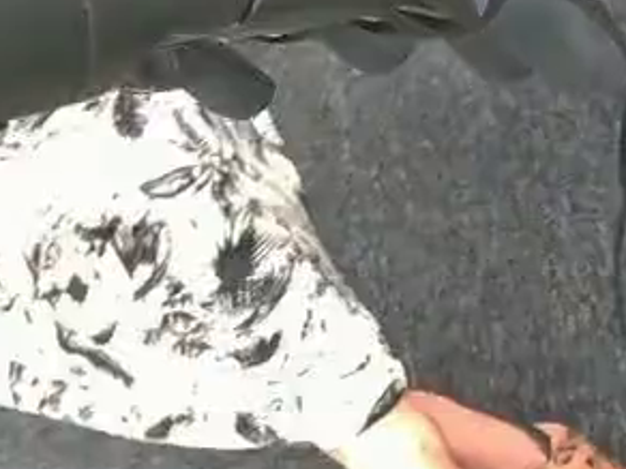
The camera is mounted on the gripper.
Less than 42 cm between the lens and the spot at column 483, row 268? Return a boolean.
False

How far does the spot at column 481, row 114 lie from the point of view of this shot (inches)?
34.2 in

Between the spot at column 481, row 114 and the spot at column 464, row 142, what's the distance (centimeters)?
3.4 cm

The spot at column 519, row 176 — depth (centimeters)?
81.9 cm

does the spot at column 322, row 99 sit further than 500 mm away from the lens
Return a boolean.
True

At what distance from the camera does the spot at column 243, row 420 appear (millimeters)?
609 mm

